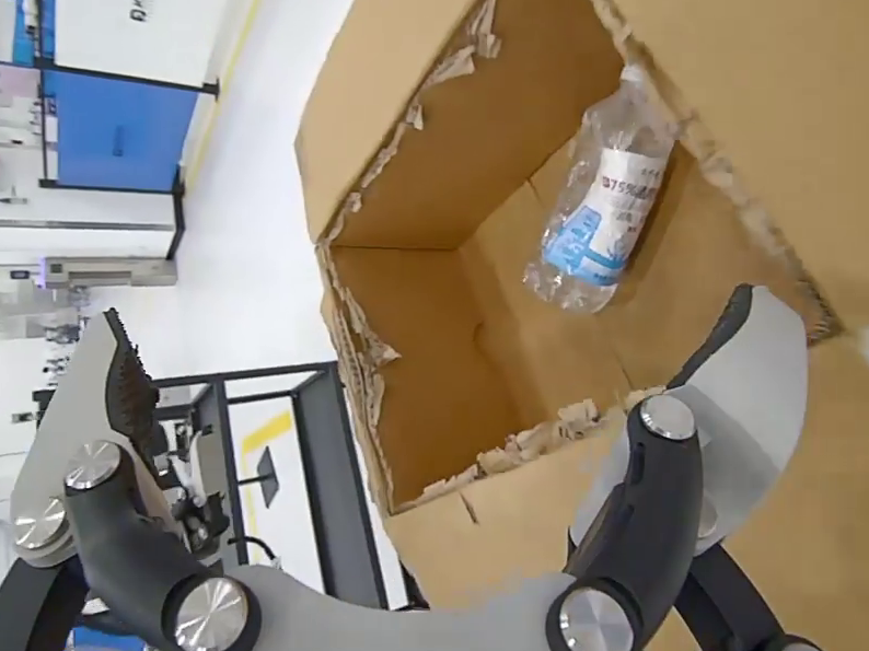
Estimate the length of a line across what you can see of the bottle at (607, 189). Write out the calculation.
Actual span ≈ 6.0 cm
Edge pixels: (568, 175), (651, 206)
Apparent span = √((651 − 568)² + (206 − 175)²) = 89 px
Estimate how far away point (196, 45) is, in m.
3.531
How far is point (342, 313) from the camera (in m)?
0.426
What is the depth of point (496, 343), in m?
0.479
